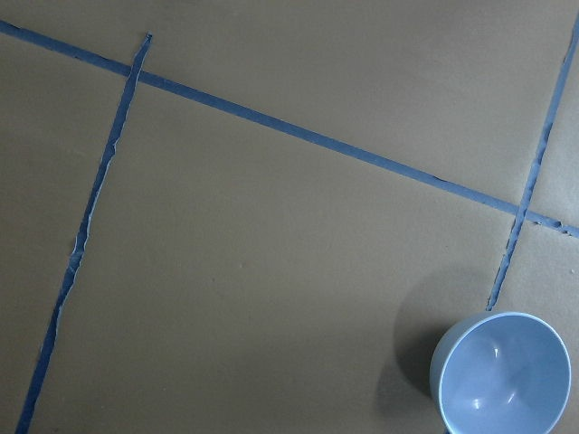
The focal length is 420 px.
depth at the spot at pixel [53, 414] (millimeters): 370
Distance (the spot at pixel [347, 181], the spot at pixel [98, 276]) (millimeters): 244
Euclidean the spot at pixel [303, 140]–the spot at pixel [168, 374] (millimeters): 250
